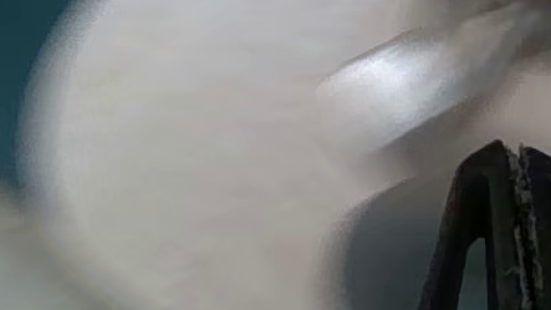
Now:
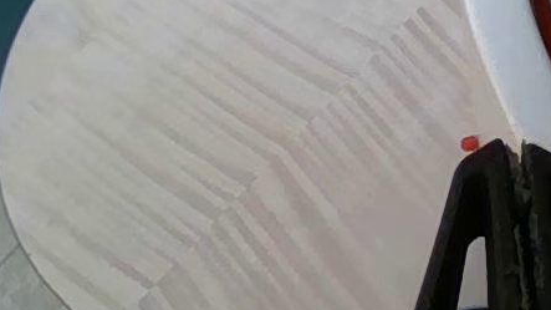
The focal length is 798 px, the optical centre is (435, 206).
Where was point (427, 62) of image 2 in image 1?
[386, 44]
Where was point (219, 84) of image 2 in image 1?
[218, 98]
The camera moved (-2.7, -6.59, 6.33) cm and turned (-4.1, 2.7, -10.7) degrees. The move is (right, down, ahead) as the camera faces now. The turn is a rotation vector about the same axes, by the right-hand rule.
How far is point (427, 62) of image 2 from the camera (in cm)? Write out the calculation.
In image 1: (386, 44)
Lens distortion: small
Without the rotation = (386, 44) rotated by (4.1, -2.7, 10.7) degrees = (384, -27)
Disparity in y = -27 - 62 = -89 px
Pixels from centre = -27 - 206 = -233 px
Depth = (focal length * move down - pixels from centre * move ahead) / disparity = (798 * (-6.59) - (-233) * 6.33) / (-89) = (-5258.82 - (-1474.89)) / (-89) = -3783.93 / (-89) = 42.5 cm
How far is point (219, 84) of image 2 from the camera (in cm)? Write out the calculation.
In image 1: (218, 98)
Lens distortion: small
Without the rotation = (218, 98) rotated by (4.1, -2.7, 10.7) degrees = (204, -6)
Disparity in y = -6 - 84 = -90 px
Pixels from centre = -6 - 206 = -212 px
Depth = (focal length * move down - pixels from centre * move ahead) / disparity = (798 * (-6.59) - (-212) * 6.33) / (-90) = (-5258.82 - (-1341.96)) / (-90) = -3916.86 / (-90) = 43.5 cm
